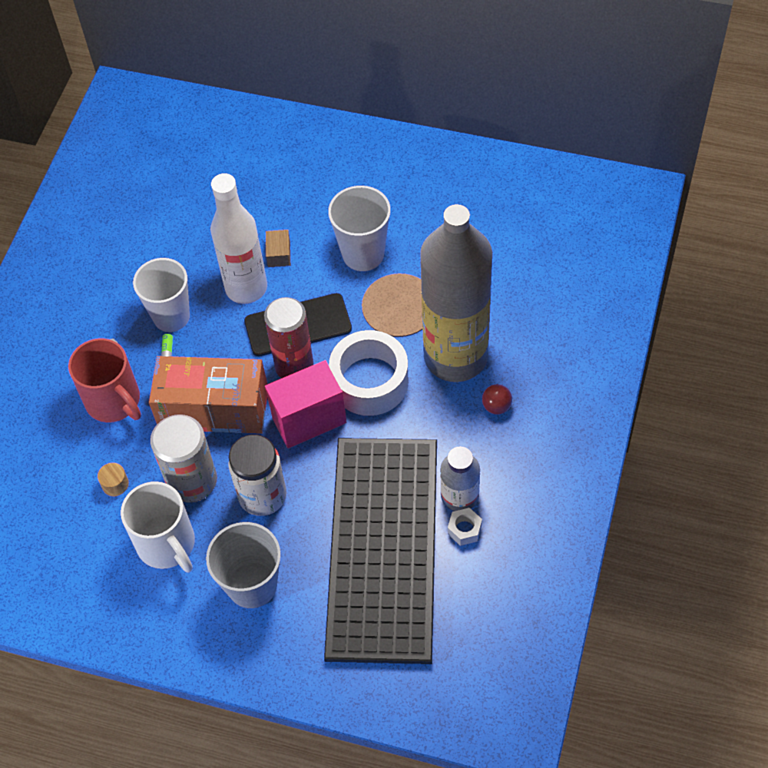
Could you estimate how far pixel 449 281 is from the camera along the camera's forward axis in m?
1.696

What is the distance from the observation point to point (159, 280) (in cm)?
193.8

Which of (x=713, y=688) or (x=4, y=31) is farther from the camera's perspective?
(x=4, y=31)

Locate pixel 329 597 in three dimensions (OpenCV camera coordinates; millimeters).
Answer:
(-67, 262, 1734)

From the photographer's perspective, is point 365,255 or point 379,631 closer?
point 379,631

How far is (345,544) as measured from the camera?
5.790 ft

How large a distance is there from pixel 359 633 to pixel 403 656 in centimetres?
6.0

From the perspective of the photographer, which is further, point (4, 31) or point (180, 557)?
point (4, 31)

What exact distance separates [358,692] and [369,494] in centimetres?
25.6

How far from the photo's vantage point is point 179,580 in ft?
5.800

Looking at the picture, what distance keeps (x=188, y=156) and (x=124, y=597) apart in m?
0.703

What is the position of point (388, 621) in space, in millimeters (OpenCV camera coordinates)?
(6, 288, 1712)

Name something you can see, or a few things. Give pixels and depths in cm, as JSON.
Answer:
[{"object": "can", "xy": [184, 457], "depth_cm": 171.9}]

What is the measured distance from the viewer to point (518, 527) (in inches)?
70.31

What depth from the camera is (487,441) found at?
1.849 meters

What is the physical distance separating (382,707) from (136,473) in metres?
0.452

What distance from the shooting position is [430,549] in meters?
1.760

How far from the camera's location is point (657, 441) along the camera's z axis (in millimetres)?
2818
